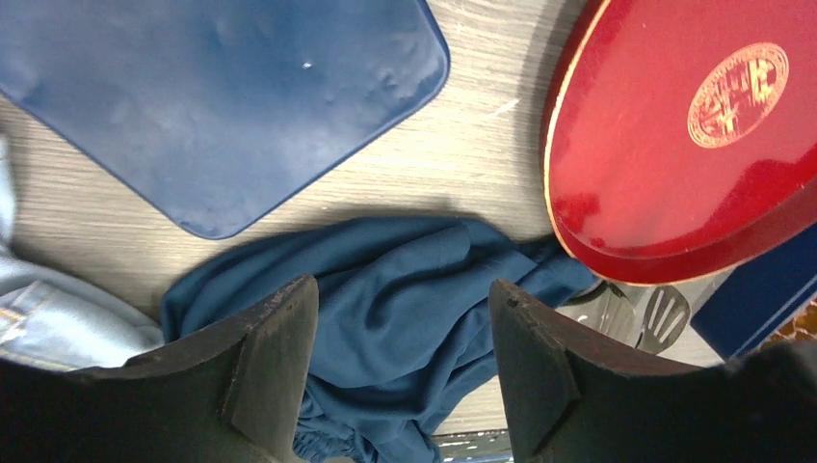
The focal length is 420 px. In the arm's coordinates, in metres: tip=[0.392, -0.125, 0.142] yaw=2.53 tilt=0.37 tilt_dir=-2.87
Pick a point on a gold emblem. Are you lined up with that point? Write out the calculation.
Gold emblem: at (739, 94)
Going straight down, the gripper lands at: (356, 157)
Gap right in the image ≈ 0.261 m
Gap up in the image ≈ 0.021 m
Image right, in the arm's axes = (cos(yaw), sin(yaw)) = (cos(2.53), sin(2.53)) = (-0.819, 0.574)
Image up, in the arm's axes = (-sin(yaw), cos(yaw)) = (-0.574, -0.819)
Move = gap right · image right + gap up · image up = 0.261 · (-0.819, 0.574) + 0.021 · (-0.574, -0.819) = (-0.226, 0.133) m
New position = tip + move = (0.392, -0.125) + (-0.226, 0.133) = (0.166, 0.008) m
Distance to move = √((-0.226)² + 0.133²) = 0.262 m
Lined up (within 0.02 m)? 0.262 ≥ 0.02, so no
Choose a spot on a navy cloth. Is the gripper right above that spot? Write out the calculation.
Navy cloth: at (407, 270)
Going straight down, the gripper lands at: (356, 157)
Gap right in the image ≈ 0.025 m
Gap up in the image ≈ -0.072 m
Image right, in the arm's axes = (cos(yaw), sin(yaw)) = (cos(2.53), sin(2.53)) = (-0.819, 0.574)
Image up, in the arm's axes = (-sin(yaw), cos(yaw)) = (-0.574, -0.819)
Move = gap right · image right + gap up · image up = 0.025 · (-0.819, 0.574) + (-0.072) · (-0.574, -0.819) = (0.021, 0.073) m
New position = tip + move = (0.392, -0.125) + (0.021, 0.073) = (0.413, -0.052) m
Distance to move = √(0.021² + 0.073²) = 0.076 m
Lined up (within 0.02 m)? 0.076 ≥ 0.02, so no
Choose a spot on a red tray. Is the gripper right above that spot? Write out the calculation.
Red tray: at (679, 125)
Going straight down, the gripper lands at: (356, 157)
Gap right in the image ≈ 0.224 m
Gap up in the image ≈ 0.002 m
Image right, in the arm's axes = (cos(yaw), sin(yaw)) = (cos(2.53), sin(2.53)) = (-0.819, 0.574)
Image up, in the arm's axes = (-sin(yaw), cos(yaw)) = (-0.574, -0.819)
Move = gap right · image right + gap up · image up = 0.224 · (-0.819, 0.574) + 0.002 · (-0.574, -0.819) = (-0.185, 0.127) m
New position = tip + move = (0.392, -0.125) + (-0.185, 0.127) = (0.207, 0.002) m
Distance to move = √((-0.185)² + 0.127²) = 0.224 m
Lined up (within 0.02 m)? 0.224 ≥ 0.02, so no
